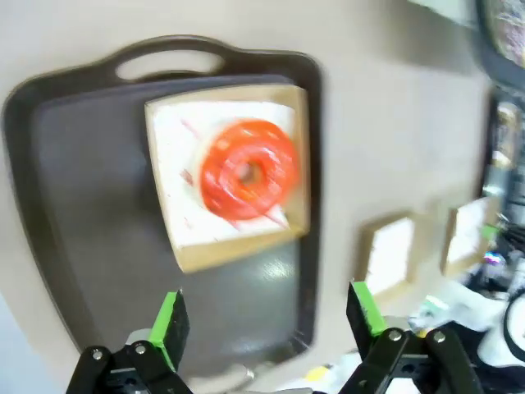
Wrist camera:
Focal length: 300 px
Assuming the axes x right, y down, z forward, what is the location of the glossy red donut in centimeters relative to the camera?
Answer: (-0.6, -4.5, 23.9)
